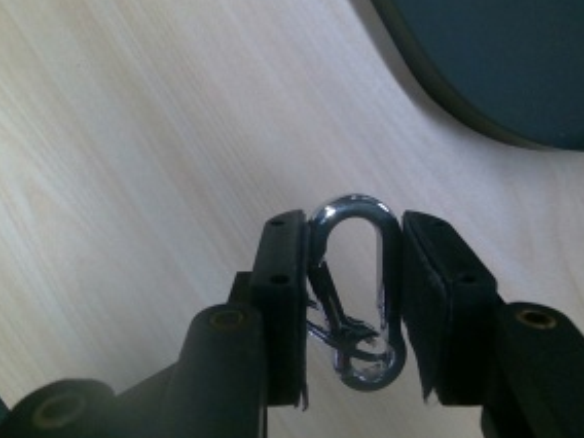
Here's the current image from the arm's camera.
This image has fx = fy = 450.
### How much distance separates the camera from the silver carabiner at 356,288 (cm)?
About 19.8 centimetres.

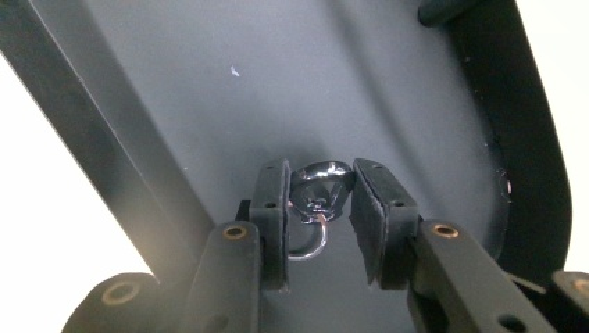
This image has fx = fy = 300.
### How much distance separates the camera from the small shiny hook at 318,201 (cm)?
About 10.5 centimetres.

